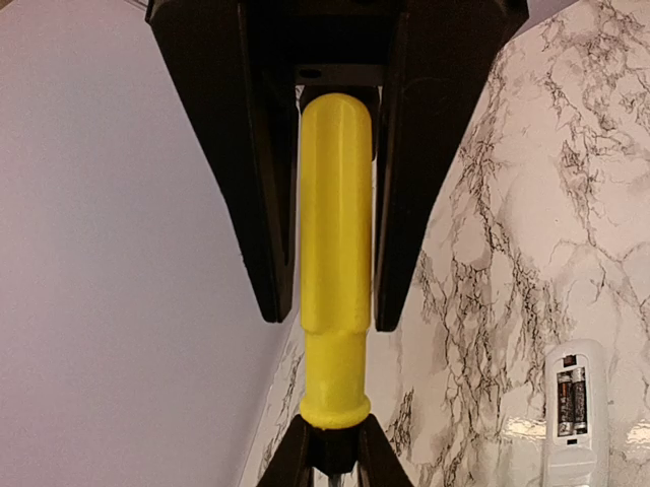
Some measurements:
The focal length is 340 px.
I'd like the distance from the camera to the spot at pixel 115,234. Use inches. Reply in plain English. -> The distance between the camera and the spot at pixel 115,234 comes out to 19.9 inches.
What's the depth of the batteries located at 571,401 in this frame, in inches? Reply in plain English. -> The distance between the camera and the batteries located at 571,401 comes out to 6.8 inches.
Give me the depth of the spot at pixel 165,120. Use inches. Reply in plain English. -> The spot at pixel 165,120 lies at roughly 23.4 inches from the camera.
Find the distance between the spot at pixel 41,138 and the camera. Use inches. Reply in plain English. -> Relative to the camera, the spot at pixel 41,138 sits at a depth of 17.6 inches.
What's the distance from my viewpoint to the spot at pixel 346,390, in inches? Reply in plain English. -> Measured from the camera, the spot at pixel 346,390 is 3.1 inches away.
